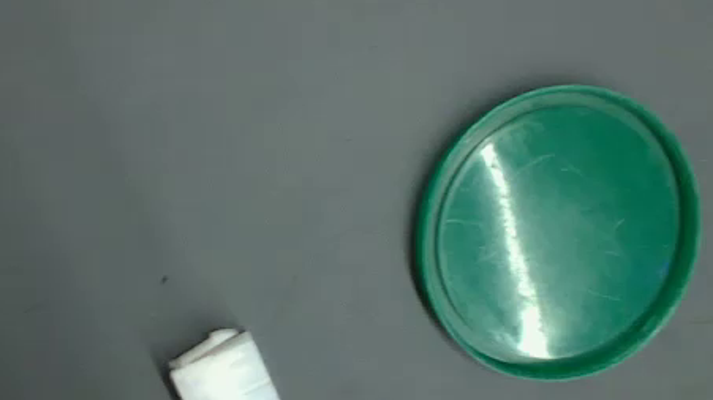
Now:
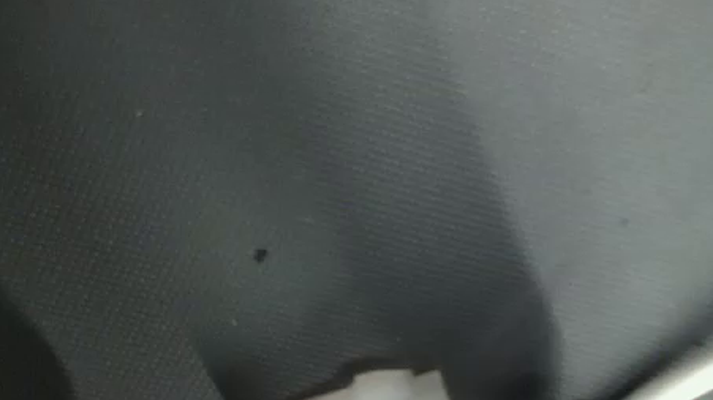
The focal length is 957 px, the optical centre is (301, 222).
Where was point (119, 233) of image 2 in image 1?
[110, 281]
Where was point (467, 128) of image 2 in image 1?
[255, 229]
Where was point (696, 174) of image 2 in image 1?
[349, 245]
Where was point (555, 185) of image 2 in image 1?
[294, 252]
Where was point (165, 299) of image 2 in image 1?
[129, 313]
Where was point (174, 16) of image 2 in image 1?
[136, 186]
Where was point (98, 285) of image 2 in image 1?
[99, 307]
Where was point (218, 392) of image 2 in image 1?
[153, 361]
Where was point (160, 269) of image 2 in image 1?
[127, 298]
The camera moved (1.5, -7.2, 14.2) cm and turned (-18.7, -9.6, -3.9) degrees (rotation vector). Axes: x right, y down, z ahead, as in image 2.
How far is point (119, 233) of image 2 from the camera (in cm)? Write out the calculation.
In image 1: (110, 281)
Lens distortion: small
Corrected for the turn = (110, 281) rotated by (18.7, 9.6, 3.9) degrees = (278, -44)
Shift in y = -44 - 233 = -277 px
Pixels from centre = -44 - 222 = -266 px
Depth = (focal length * move down - pixels from centre * move ahead) / shift = (957 * (-7.2) - (-266) * 14.2) / (-277) = (-6890.4 - (-3777.2)) / (-277) = -3113.2 / (-277) = 11.2 cm
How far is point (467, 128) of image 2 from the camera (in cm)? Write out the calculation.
In image 1: (255, 229)
Lens distortion: small
Corrected for the turn = (255, 229) rotated by (18.7, 9.6, 3.9) degrees = (430, -93)
Shift in y = -93 - 128 = -221 px
Pixels from centre = -93 - 222 = -315 px
Depth = (focal length * move down - pixels from centre * move ahead) / shift = (957 * (-7.2) - (-315) * 14.2) / (-221) = (-6890.4 - (-4473)) / (-221) = -2417.4 / (-221) = 10.9 cm
